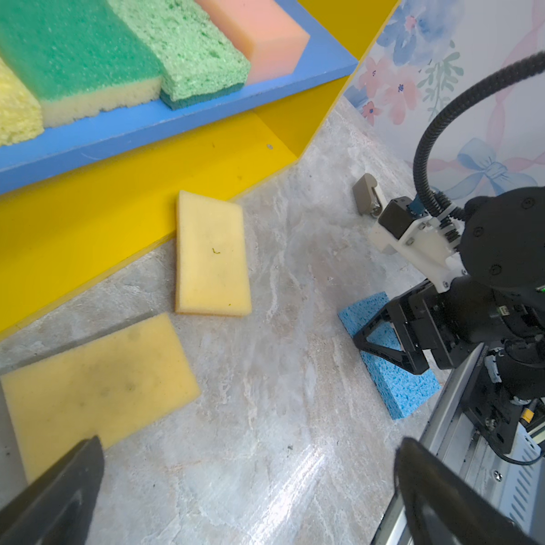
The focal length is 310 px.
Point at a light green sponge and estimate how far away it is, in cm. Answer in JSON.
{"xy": [202, 61], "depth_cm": 18.5}
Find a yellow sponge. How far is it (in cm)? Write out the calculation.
Position in the image: (102, 388)
Edges: (77, 347), (116, 442)
Span in the image = √((116 - 77)² + (442 - 347)²) = 103 px
True span ≈ 6.8 cm
Depth = focal length · true span / span in the image = 310 · 6.8 / 103 = 20.5 cm
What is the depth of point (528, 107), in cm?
51.4
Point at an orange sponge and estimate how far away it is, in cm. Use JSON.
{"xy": [256, 23], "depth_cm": 21.4}
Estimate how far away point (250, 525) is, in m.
0.23
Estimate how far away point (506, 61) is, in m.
0.51
